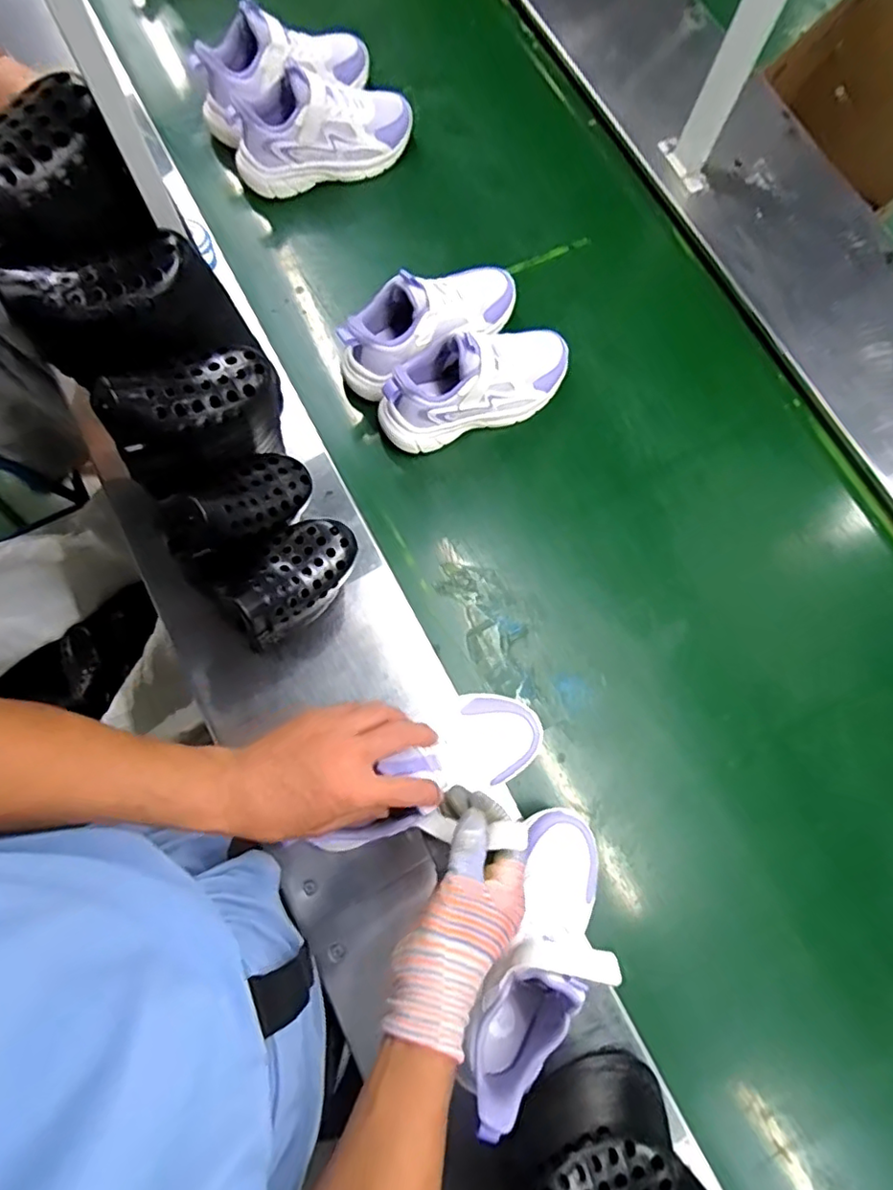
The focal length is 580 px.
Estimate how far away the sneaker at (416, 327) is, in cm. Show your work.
Opposite edges: (340, 371), (509, 273)
Real size across the line of sight ≈ 22.7 cm
Size in the image = sqrt((509 - 340)^2 + (371 - 273)^2) = 195 px
Depth = focal length * real size / size in the image = 580 * 22.7 / 195 = 67.5 cm
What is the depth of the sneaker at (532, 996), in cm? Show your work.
Opposite edges: (581, 816), (487, 1143)
Real size across the line of sight ≈ 27.8 cm
Size in the image = sqrt((581 - 487)^2 + (1143 - 816)^2) = 340 px
Depth = focal length * real size / size in the image = 580 * 27.8 / 340 = 47.4 cm
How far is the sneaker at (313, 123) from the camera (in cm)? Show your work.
Opposite edges: (241, 131), (411, 131)
Real size across the line of sight ≈ 22.1 cm
Size in the image = 411 - 241 = 170 px
Depth = focal length * real size / size in the image = 580 * 22.1 / 170 = 75.4 cm
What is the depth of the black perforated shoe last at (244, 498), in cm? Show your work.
Opposite edges: (167, 542), (310, 474)
Real size across the line of sight ≈ 13.6 cm
Size in the image = sqrt((310 - 167)^2 + (542 - 474)^2) = 158 px
Depth = focal length * real size / size in the image = 580 * 13.6 / 158 = 49.9 cm
